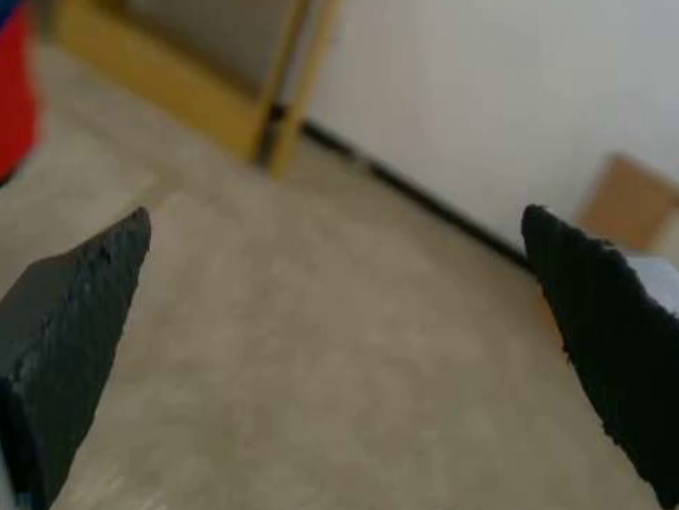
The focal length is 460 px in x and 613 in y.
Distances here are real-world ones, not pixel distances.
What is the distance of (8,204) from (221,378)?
0.372m

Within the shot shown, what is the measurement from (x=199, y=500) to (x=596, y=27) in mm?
1562

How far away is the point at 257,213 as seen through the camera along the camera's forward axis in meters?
1.003

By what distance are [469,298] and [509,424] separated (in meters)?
0.393

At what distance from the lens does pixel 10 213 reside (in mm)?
620

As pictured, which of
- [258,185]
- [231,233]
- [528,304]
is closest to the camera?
[231,233]

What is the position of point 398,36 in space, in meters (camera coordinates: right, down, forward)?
(0.191, -0.537, 1.501)

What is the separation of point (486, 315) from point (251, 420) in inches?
32.00

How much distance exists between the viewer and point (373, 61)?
5.006 feet

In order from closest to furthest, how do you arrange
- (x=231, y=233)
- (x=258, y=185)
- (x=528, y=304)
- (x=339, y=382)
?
(x=339, y=382) → (x=231, y=233) → (x=258, y=185) → (x=528, y=304)

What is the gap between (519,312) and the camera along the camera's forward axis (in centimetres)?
137.8

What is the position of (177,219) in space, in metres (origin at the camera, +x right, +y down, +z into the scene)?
(-0.299, -0.049, 0.826)

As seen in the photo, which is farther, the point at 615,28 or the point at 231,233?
the point at 615,28

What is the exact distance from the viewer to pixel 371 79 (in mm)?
1542

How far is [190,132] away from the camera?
3.739 feet

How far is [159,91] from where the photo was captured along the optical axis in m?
1.121

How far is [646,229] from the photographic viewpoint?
1147 millimetres

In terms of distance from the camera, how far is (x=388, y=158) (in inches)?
63.69

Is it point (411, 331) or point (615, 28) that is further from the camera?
point (615, 28)

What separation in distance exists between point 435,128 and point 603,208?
0.531m

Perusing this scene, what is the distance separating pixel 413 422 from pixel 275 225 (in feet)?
1.440

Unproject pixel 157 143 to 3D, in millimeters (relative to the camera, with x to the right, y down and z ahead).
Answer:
(-415, -190, 1007)

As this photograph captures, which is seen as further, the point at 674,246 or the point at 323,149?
the point at 323,149
